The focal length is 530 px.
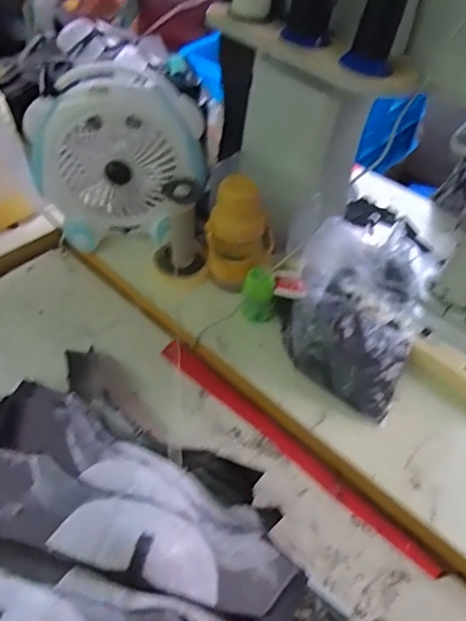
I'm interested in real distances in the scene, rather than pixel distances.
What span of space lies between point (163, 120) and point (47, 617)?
24.67 inches

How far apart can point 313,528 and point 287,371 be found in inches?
7.89

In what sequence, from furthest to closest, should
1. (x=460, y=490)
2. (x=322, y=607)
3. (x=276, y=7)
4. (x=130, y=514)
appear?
(x=276, y=7)
(x=460, y=490)
(x=322, y=607)
(x=130, y=514)

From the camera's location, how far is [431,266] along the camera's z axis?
34.28 inches

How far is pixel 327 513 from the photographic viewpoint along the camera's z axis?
621 millimetres

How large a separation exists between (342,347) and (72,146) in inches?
19.35

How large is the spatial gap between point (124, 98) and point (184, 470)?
50.1 cm

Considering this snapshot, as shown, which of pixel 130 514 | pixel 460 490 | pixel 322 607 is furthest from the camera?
pixel 460 490

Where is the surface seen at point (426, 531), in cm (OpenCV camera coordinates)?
(21.6, 24.6, 59.7)

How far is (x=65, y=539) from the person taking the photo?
0.456m

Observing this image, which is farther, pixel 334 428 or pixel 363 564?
pixel 334 428

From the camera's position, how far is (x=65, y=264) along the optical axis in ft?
2.932

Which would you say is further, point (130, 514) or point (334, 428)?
point (334, 428)

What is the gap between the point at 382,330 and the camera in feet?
2.346

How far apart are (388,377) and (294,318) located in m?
0.144

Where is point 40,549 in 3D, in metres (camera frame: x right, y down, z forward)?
(-0.162, 0.202, 0.450)

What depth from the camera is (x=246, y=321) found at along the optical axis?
2.490ft

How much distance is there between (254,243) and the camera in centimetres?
79.2

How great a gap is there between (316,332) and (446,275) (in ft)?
0.737

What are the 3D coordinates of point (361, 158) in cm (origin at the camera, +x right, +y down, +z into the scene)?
(33.9, -40.1, 140.5)

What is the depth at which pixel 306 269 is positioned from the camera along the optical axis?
790 millimetres

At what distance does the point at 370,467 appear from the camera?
25.30 inches

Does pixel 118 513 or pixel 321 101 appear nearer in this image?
pixel 118 513
